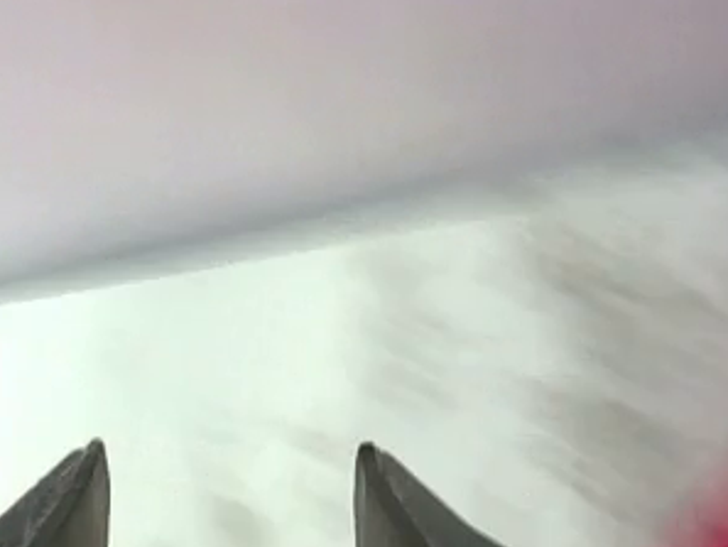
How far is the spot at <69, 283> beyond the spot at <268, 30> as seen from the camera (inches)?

4.9 inches.

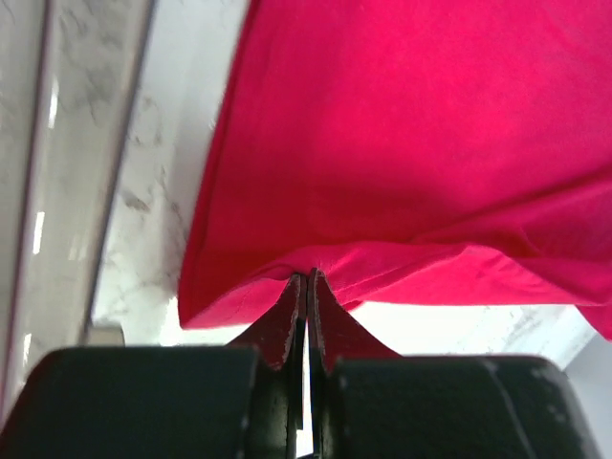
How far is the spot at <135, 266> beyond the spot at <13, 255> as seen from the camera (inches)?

1.2 inches.

